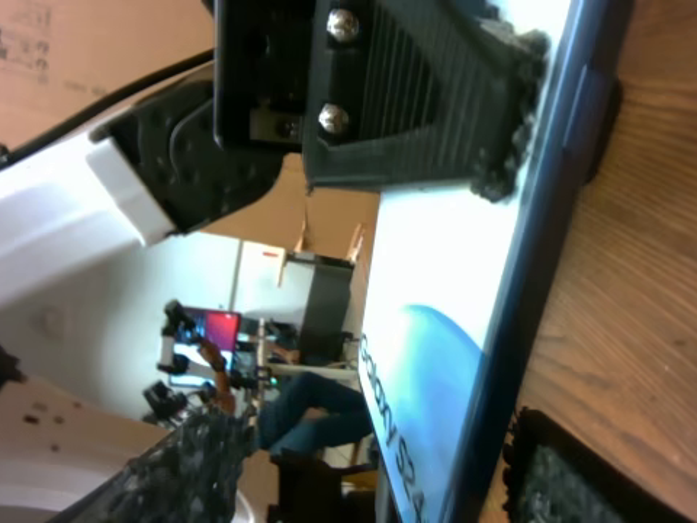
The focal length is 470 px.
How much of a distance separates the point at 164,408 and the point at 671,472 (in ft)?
7.523

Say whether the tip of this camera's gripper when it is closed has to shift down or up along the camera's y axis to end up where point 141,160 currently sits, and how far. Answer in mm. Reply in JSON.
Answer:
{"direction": "up", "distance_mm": 77}

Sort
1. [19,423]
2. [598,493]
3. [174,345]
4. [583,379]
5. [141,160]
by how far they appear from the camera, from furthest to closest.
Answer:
[174,345]
[19,423]
[583,379]
[141,160]
[598,493]

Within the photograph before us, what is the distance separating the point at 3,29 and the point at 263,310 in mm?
3449

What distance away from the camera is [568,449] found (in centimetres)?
7.1

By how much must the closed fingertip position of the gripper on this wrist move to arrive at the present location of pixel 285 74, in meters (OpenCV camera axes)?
(-0.025, -0.088, 0.041)

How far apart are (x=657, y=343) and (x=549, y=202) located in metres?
0.209

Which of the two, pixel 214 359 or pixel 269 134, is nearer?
pixel 269 134

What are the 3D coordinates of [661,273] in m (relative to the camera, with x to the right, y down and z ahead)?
(0.164, 0.006, 0.235)

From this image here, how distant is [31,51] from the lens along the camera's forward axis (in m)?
0.658

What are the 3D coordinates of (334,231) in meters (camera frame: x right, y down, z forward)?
(-0.024, -0.057, 0.899)

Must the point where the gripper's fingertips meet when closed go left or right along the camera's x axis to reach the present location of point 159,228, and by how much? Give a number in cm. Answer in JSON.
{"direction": "left", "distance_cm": 9.1}

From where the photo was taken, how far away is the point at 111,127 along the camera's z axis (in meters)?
0.204

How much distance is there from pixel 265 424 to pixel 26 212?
6.393ft

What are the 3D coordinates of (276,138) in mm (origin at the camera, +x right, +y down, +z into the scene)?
(-21, -36, 139)

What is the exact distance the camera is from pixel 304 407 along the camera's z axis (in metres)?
2.007

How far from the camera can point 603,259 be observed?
0.910ft

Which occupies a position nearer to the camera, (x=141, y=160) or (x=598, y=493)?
(x=598, y=493)

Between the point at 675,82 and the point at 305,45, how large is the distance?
0.735ft

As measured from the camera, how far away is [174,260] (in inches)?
156.71

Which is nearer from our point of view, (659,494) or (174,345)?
(659,494)

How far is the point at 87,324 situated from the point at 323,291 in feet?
6.438

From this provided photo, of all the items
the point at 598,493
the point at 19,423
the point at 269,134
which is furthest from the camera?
the point at 19,423

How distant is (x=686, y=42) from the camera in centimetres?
24.2

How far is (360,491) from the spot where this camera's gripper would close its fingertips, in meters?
0.356

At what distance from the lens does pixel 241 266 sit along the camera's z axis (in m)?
3.968

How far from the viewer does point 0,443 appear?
285 millimetres
